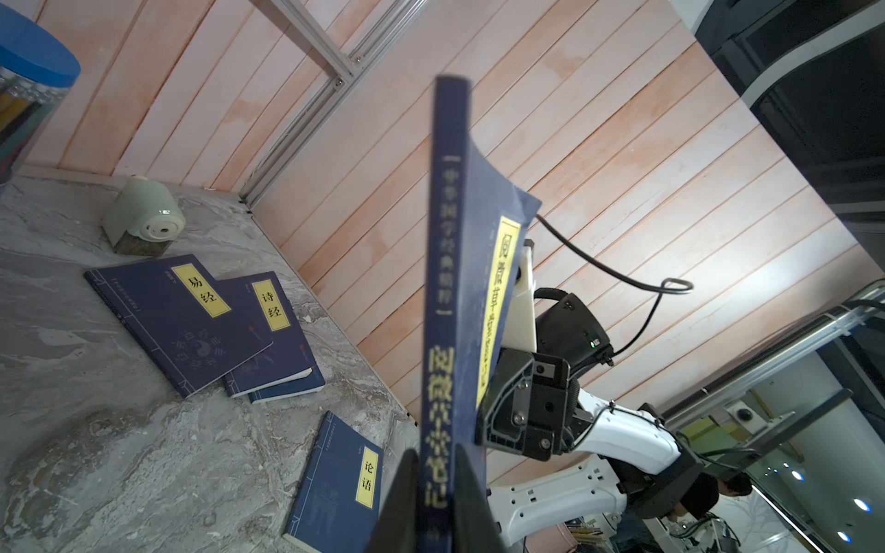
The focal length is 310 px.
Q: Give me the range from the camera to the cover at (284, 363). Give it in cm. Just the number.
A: 47.6
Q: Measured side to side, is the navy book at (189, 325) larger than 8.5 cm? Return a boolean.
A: True
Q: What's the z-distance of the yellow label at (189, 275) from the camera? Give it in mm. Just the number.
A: 456
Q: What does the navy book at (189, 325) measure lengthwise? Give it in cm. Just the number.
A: 18.4
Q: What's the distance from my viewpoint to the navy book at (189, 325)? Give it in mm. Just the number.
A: 413
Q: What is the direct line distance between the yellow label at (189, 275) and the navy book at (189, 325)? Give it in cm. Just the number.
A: 8.5
